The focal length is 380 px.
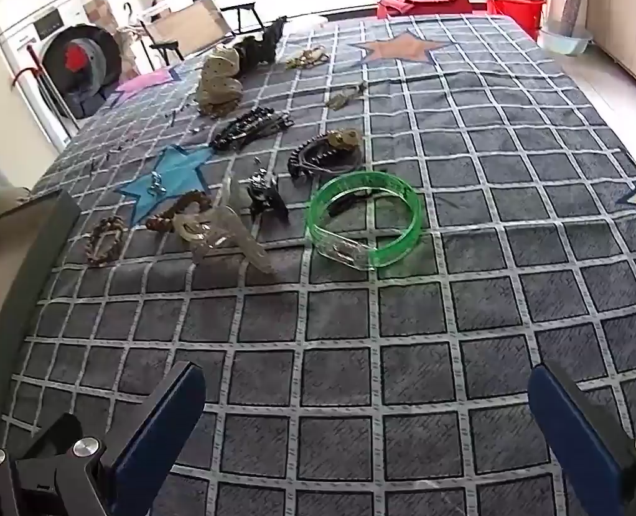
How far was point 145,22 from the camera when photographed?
1511 millimetres

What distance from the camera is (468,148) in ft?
0.950

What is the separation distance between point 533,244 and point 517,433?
12.2 cm

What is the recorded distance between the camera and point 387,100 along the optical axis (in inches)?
14.34

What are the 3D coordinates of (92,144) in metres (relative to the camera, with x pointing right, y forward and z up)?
(-0.355, 0.502, 0.172)

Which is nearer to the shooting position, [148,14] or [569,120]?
[569,120]

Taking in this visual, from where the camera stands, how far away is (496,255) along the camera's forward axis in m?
0.220

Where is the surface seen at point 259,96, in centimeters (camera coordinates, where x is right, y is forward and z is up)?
(-7.5, 43.7, 19.6)

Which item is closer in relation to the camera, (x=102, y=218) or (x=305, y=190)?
(x=305, y=190)

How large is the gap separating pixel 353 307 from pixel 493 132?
0.206m

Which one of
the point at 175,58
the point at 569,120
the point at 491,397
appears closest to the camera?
the point at 491,397

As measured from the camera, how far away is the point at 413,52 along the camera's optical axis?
44.1 centimetres

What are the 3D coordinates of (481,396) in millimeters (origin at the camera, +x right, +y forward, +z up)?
(80, 170, -70)

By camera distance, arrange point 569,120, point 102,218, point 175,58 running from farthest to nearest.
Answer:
point 175,58, point 102,218, point 569,120

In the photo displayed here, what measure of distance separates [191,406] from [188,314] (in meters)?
0.158

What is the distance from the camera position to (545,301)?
19.2 cm

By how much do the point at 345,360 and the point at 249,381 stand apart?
0.185 ft

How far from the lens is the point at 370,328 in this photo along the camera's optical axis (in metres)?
0.211

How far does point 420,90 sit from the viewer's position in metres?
0.366

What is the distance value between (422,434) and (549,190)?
0.197m

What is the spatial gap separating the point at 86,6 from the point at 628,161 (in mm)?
2380

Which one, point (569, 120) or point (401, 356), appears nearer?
point (401, 356)

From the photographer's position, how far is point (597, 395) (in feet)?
0.488
